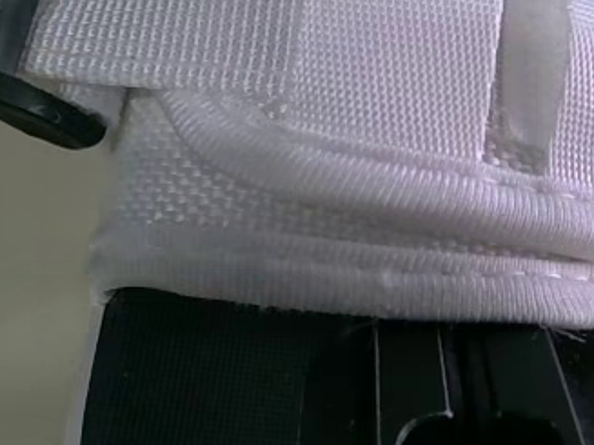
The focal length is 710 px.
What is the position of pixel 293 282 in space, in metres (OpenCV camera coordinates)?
(0.000, 0.006, 0.075)

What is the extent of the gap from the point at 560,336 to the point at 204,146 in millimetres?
42

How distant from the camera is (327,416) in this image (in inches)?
2.61

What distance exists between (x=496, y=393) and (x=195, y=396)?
3.6cm

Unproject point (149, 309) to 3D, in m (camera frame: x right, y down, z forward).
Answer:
(-0.017, 0.010, 0.087)

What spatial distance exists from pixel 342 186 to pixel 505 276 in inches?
0.75

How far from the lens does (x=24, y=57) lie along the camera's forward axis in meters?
0.084

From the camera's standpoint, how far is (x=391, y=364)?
67 mm

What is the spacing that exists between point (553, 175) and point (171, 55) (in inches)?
1.66

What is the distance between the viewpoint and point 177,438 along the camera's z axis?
0.278ft

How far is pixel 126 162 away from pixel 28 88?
0.015 metres

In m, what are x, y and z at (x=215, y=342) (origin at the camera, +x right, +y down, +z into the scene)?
(-0.009, 0.014, 0.083)

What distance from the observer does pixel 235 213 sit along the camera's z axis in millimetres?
76

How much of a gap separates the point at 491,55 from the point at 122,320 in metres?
0.053

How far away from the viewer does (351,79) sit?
0.071 metres

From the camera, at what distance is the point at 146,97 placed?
0.266 ft

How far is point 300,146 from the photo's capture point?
71mm

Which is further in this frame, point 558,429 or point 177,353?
point 177,353

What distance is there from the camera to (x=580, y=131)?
2.74 inches
